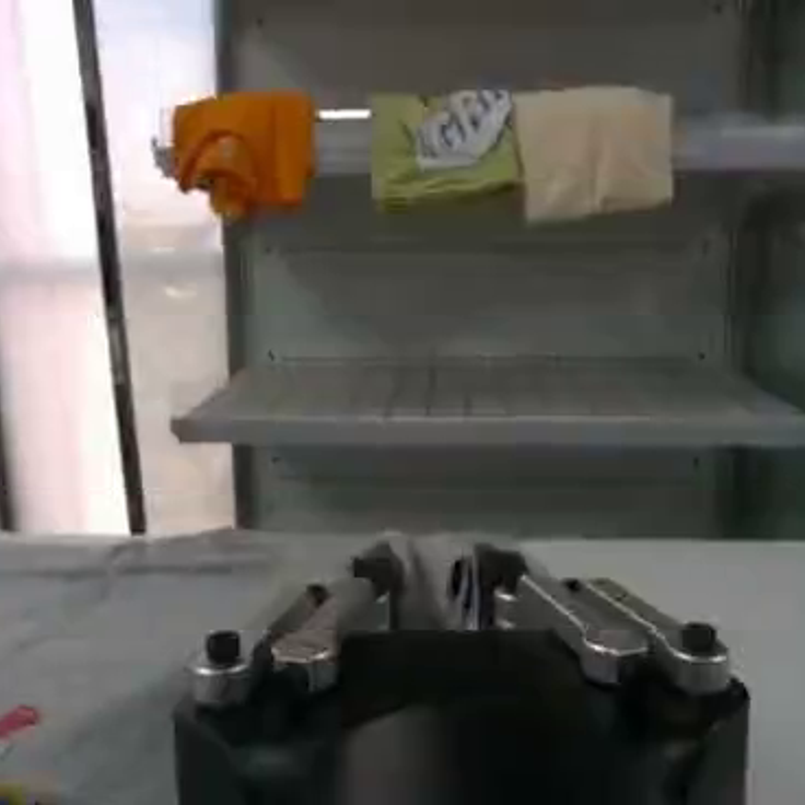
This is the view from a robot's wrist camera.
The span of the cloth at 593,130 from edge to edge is 18.5 centimetres.
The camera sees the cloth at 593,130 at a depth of 90.4 centimetres.
